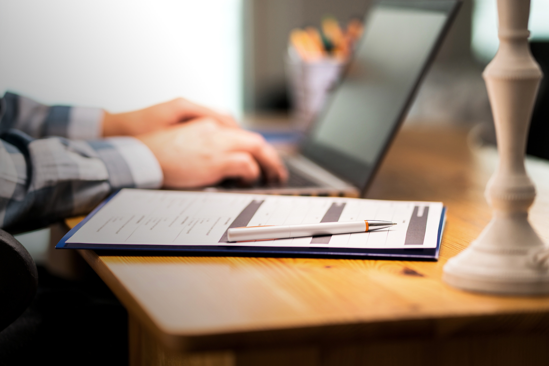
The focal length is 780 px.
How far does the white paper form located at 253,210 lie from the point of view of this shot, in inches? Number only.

26.9

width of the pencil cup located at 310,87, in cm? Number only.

6.9

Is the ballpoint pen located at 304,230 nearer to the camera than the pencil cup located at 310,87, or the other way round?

ballpoint pen

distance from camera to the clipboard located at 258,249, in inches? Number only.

23.8

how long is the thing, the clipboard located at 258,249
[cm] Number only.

29.1

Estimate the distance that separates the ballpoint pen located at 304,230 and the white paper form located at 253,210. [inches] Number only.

3.0

